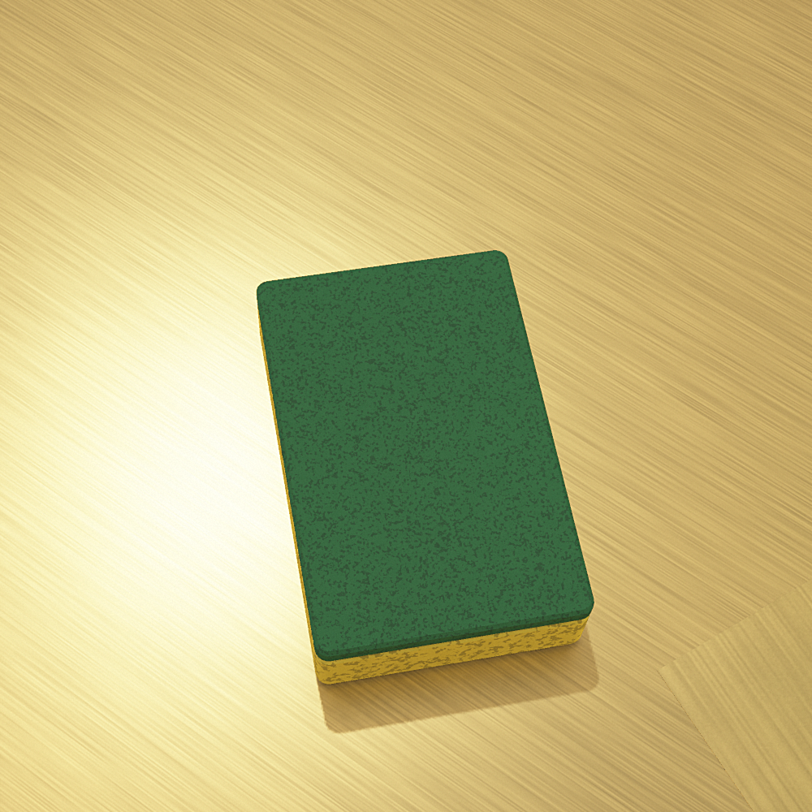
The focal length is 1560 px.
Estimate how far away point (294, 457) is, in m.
0.421
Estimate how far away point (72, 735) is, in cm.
41.0
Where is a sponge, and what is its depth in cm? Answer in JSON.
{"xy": [419, 468], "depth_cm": 42.1}
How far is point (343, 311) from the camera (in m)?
0.442
